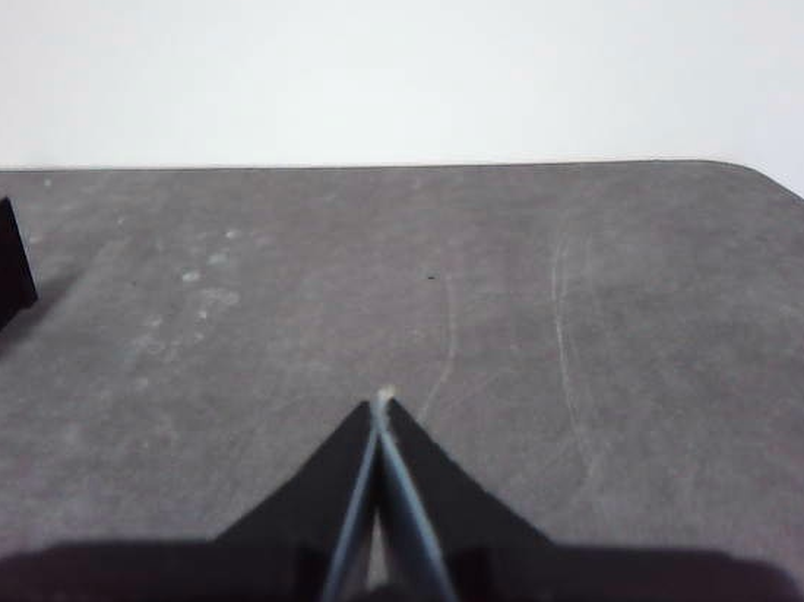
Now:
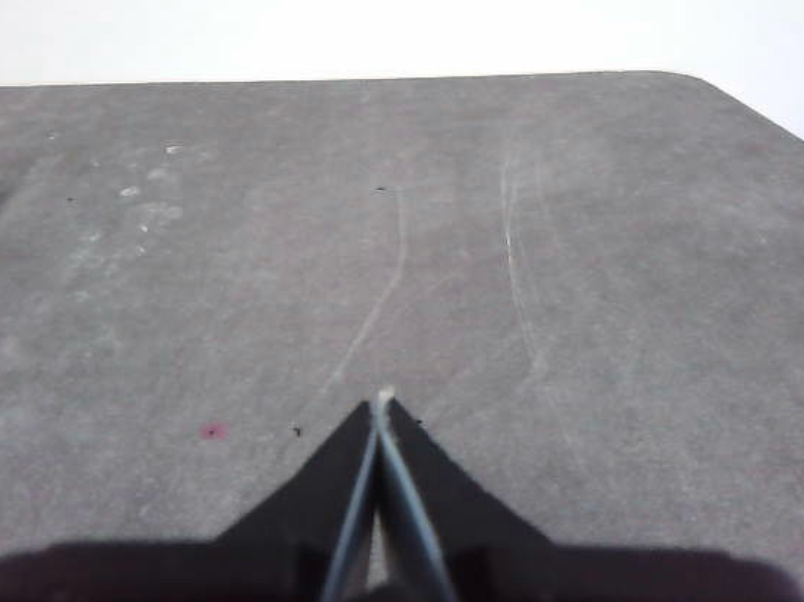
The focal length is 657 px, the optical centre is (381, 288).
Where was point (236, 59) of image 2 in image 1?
[294, 146]
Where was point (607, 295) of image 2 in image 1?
[663, 399]
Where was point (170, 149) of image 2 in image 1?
[230, 234]
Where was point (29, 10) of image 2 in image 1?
[106, 101]
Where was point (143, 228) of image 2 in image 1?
[203, 314]
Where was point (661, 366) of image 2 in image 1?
[722, 479]
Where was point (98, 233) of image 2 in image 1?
[160, 318]
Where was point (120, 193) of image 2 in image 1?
[182, 278]
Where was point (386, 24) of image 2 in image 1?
[438, 115]
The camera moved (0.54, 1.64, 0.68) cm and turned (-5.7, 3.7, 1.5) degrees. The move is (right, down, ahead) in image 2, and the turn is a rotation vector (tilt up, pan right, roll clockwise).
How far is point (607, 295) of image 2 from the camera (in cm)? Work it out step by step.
Same point in image 1: (663, 399)
Lens distortion: small
Corrected for the turn = (663, 399) rotated by (5.7, -3.7, -1.5) degrees = (613, 324)
Parallax in y = 324 − 295 = 29 px
Pixels from centre = 324 − 288 = 36 px
Depth = (focal length × move down − pixels from centre × move ahead) ÷ parallax = (657 × 1.64 − 36 × 0.68) ÷ 29 = (1077.48 − 24.48) ÷ 29 = 1053 ÷ 29 = 36.3 cm
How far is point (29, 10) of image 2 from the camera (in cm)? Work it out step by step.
Same point in image 1: (106, 101)
Lens distortion: small
Corrected for the turn = (106, 101) rotated by (5.7, -3.7, -1.5) degrees = (38, 29)
Parallax in y = 29 − 10 = 19 px
Pixels from centre = 29 − 288 = -259 px
Depth = (focal length × move down − pixels from centre × move ahead) ÷ parallax = (657 × 1.64 − (-259) × 0.68) ÷ 19 = (1077.48 − (-176.12)) ÷ 19 = 1253.6 ÷ 19 = 66.0 cm
